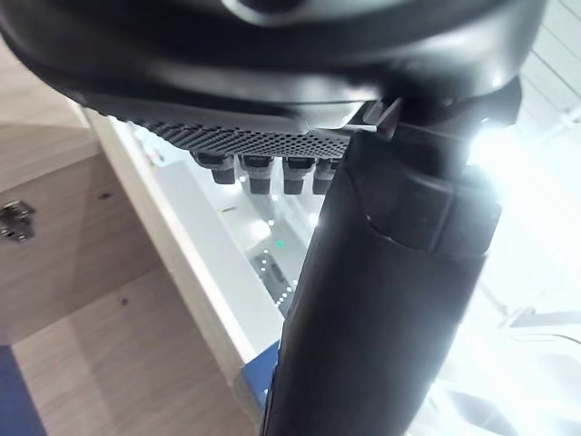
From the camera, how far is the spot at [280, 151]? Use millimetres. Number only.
88

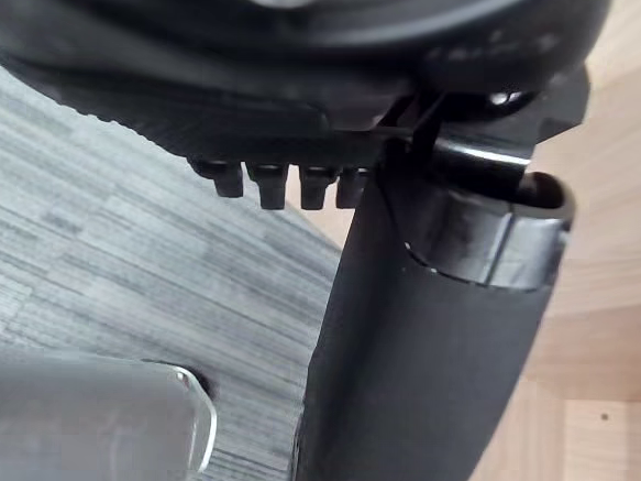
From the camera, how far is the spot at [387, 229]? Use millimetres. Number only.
47

